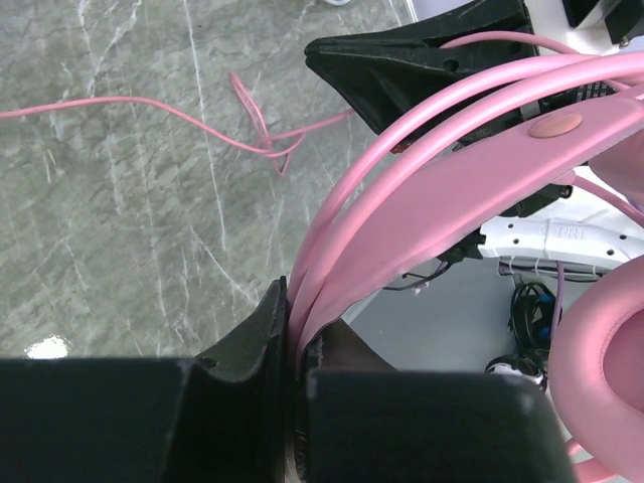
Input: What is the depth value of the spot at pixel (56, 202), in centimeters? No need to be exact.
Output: Approximately 36 cm
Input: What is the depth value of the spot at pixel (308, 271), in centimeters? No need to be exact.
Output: Approximately 10 cm
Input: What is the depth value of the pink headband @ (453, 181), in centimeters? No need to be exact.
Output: Approximately 9 cm
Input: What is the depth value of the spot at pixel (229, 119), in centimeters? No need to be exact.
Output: Approximately 46 cm
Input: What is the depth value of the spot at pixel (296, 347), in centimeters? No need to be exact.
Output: Approximately 9 cm
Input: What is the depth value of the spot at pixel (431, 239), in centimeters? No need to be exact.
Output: Approximately 9 cm
